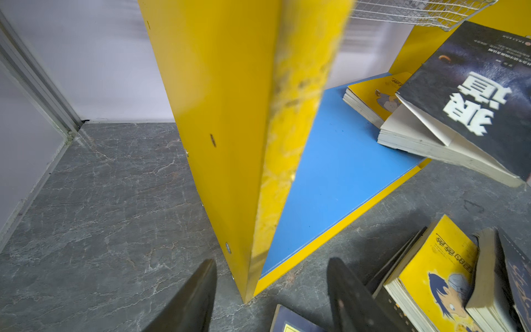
Q: Should the hand be moved left or right to match up with the yellow cartoon book @ (x=428, y=282)?
A: I'd say right.
Q: How far are the tips of the gripper jaws from the cover @ (x=471, y=85)? In m, please.
A: Around 0.311 m to the cover @ (x=471, y=85).
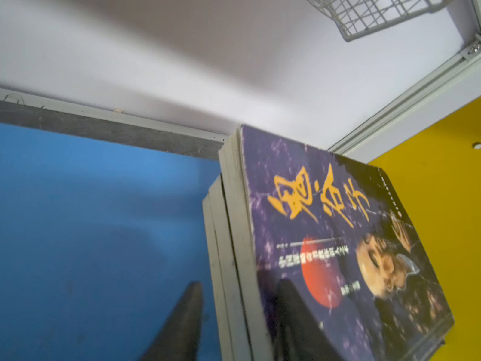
Q: Should the hand be moved left or right to match up with the black wolf-cover book?
A: I'd say right.
Q: How far are the tips of the gripper jaws from the blue board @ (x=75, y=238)? In m, please.
A: Around 0.084 m to the blue board.
